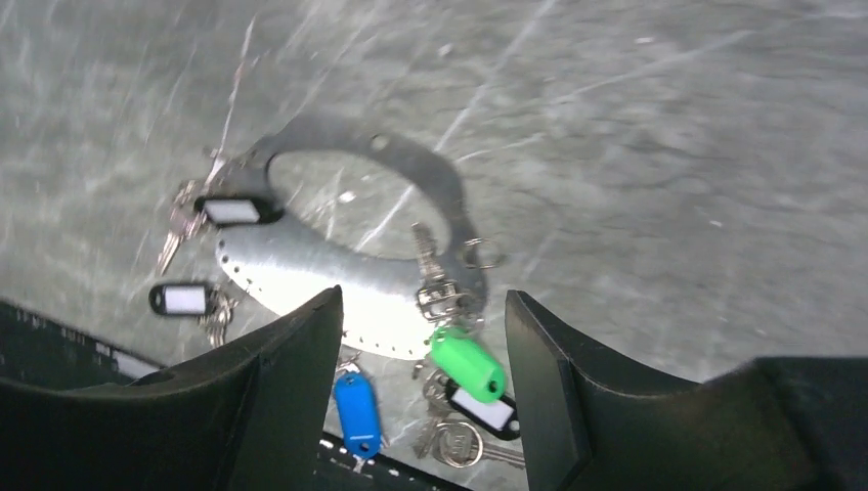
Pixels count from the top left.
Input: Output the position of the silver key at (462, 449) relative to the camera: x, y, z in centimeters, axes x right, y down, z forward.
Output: 1.1, 11.2, 24.0
